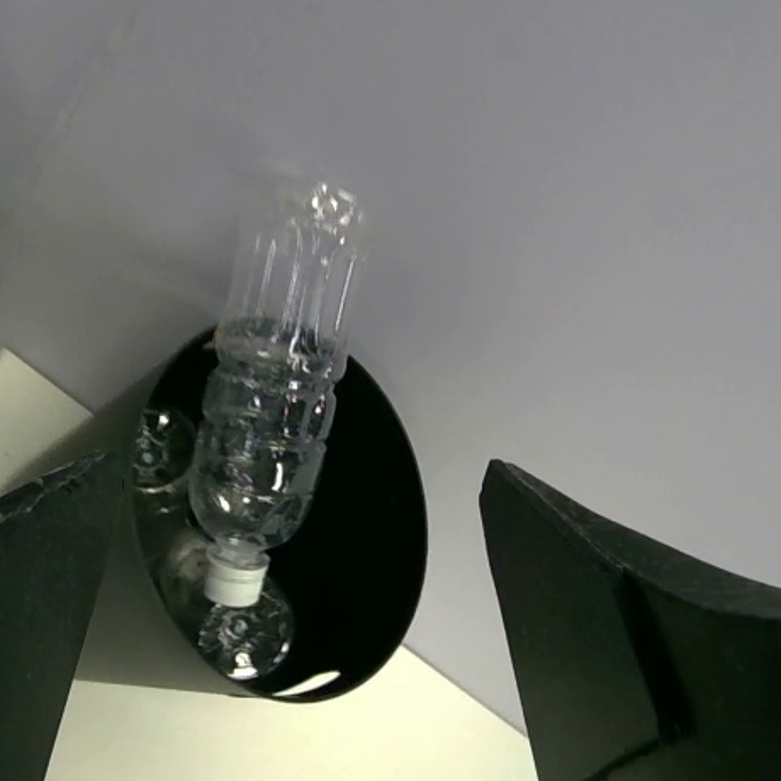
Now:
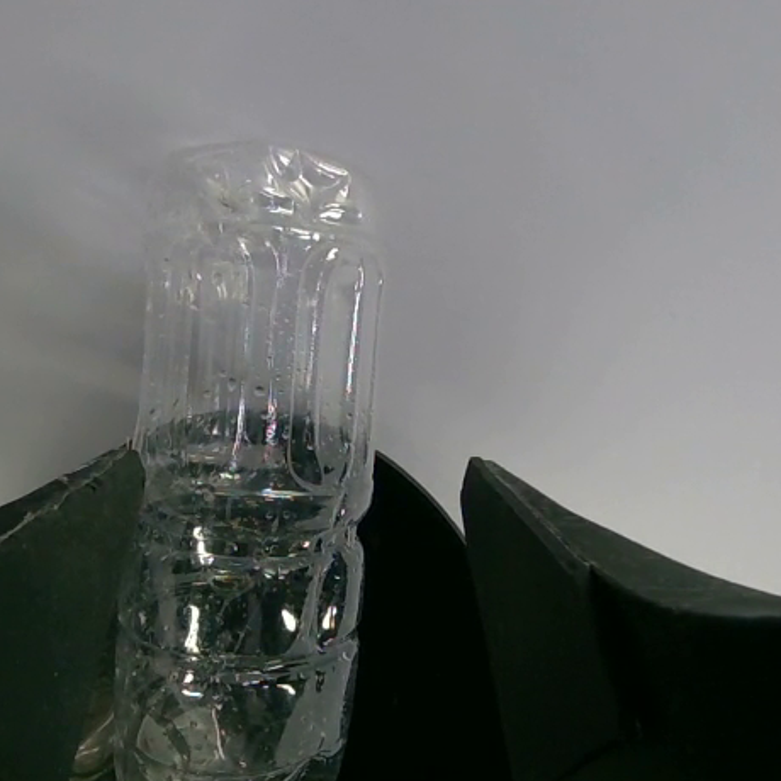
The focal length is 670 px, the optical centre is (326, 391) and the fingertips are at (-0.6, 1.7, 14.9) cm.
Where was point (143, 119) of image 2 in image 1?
[248, 147]
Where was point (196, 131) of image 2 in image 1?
[278, 157]
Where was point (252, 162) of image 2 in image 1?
[307, 188]
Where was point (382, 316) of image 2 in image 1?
[364, 277]
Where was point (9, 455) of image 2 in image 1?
[105, 337]
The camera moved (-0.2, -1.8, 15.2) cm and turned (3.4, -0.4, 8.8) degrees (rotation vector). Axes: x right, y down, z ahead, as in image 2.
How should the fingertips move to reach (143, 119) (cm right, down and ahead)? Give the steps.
Same point in image 1: (248, 147)
Lens distortion: small
Without the rotation = (248, 147) rotated by (-3.4, 0.4, -8.8) degrees = (221, 205)
Shift in y = 205 − 119 = 86 px
Pixels from centre = 205 − 391 = -186 px
Depth = (focal length × move down − pixels from centre × move ahead) / shift = (670 × (-1.8) − (-186) × 15.2) / 86 = (-1206 − (-2827.2)) / 86 = 1621.2 / 86 = 18.9 cm
Right of the camera = (x − centre x) × depth / focal length = (143 − 326) × 18.9 / 670 = -5.2 cm
Down from the camera = (y − centre y) × depth / focal length = (119 − 391) × 18.9 / 670 = -7.7 cm
From the fingertips = (right, down, depth) − fingertips = (-5.2, -7.7, 18.9) − (-0.6, 1.7, 14.9) = (-4.6, -9.4, 4.0) cm
Would closing now pinch that exact spot? no
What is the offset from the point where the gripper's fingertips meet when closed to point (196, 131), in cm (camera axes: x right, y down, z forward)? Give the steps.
Same point in image 1: (278, 157)
Lens distortion: small
Without the rotation = (278, 157) rotated by (-3.4, 0.4, -8.8) degrees = (252, 210)
Shift in y = 210 − 131 = 79 px
Pixels from centre = 210 − 391 = -181 px
Depth = (focal length × move down − pixels from centre × move ahead) / shift = (670 × (-1.8) − (-181) × 15.2) / 79 = (-1206 − (-2751.2)) / 79 = 1545.2 / 79 = 19.6 cm
Right of the camera = (x − centre x) × depth / focal length = (196 − 326) × 19.6 / 670 = -3.8 cm
Down from the camera = (y − centre y) × depth / focal length = (131 − 391) × 19.6 / 670 = -7.6 cm
From the fingertips = (right, down, depth) − fingertips = (-3.8, -7.6, 19.6) − (-0.6, 1.7, 14.9) = (-3.2, -9.3, 4.7) cm
Would closing now pinch that exact spot? no
